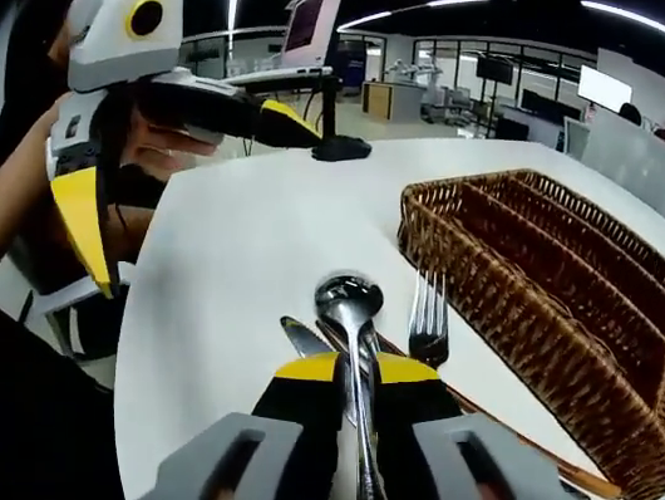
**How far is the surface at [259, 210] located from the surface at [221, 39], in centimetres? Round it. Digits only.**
620

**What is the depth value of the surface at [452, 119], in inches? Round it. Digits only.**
157

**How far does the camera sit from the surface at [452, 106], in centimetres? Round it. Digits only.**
390

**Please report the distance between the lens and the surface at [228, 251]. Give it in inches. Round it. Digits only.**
9

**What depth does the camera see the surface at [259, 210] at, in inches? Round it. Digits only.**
11

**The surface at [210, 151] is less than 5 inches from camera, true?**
nope

